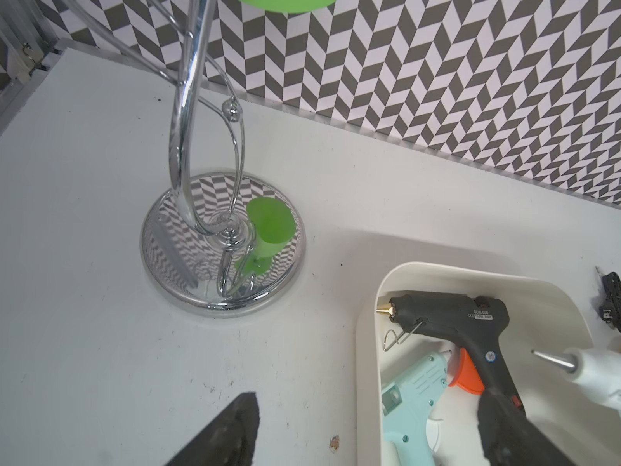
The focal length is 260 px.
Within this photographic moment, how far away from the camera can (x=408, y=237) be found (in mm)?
349

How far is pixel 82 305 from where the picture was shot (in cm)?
25.6

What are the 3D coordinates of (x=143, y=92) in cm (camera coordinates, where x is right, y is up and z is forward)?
(-20.9, 16.8, 38.3)

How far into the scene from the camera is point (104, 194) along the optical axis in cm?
30.6

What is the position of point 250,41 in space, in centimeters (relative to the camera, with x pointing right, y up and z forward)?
(-7.0, 22.1, 35.0)

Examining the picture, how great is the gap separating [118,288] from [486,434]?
0.298 metres

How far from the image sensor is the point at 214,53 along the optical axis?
369 mm

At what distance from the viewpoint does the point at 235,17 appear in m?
0.331

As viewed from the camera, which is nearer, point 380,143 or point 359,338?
point 359,338

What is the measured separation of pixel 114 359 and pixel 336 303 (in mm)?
198

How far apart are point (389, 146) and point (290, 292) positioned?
0.269m

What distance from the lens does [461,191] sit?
0.400 meters

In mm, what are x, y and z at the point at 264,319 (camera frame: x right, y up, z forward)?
(-43, -82, 267)

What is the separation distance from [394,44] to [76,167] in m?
0.381

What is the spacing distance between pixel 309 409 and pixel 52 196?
0.312 m

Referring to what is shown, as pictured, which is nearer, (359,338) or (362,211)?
(359,338)

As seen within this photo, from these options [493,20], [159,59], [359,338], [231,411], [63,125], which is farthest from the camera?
[159,59]

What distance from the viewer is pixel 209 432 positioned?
0.076 meters

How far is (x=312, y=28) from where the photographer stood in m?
0.327

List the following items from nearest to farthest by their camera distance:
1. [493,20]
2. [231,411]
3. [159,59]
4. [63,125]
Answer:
[231,411], [493,20], [63,125], [159,59]

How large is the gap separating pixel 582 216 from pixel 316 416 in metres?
0.606

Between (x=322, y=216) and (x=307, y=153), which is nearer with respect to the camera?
(x=322, y=216)

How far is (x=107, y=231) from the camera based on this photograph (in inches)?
11.35
